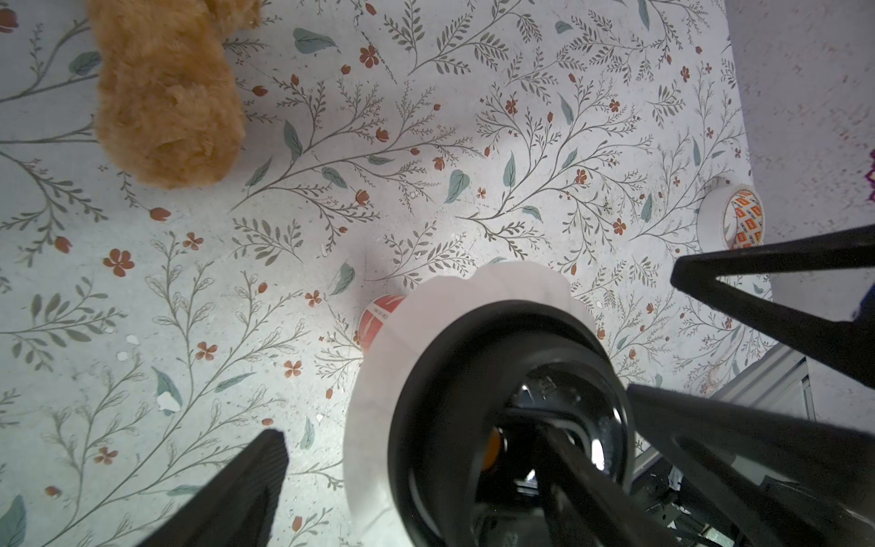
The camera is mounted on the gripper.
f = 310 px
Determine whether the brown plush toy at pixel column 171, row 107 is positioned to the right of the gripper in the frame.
No.
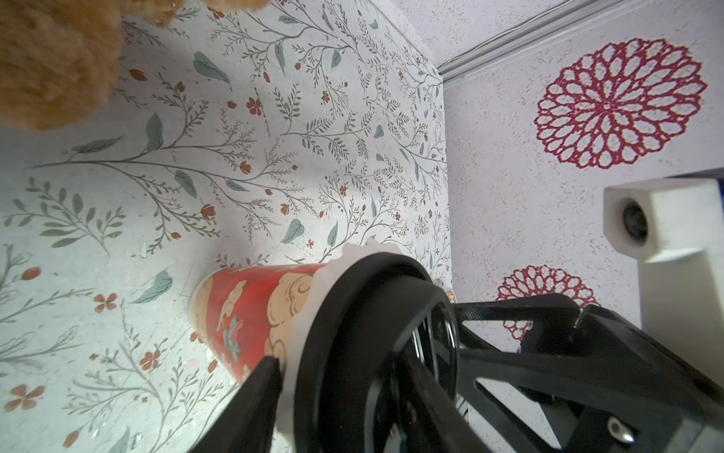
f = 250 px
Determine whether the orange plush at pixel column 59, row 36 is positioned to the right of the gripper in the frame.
No.
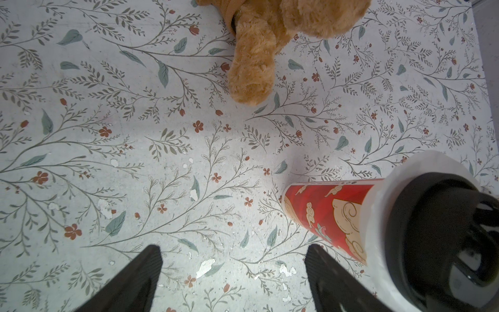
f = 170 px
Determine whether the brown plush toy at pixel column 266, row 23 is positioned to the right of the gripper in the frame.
Yes.
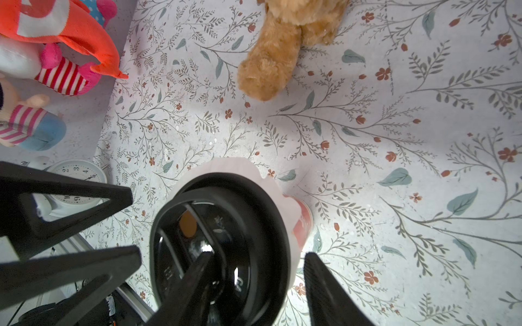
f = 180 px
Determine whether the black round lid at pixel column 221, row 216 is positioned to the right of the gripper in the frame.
No.
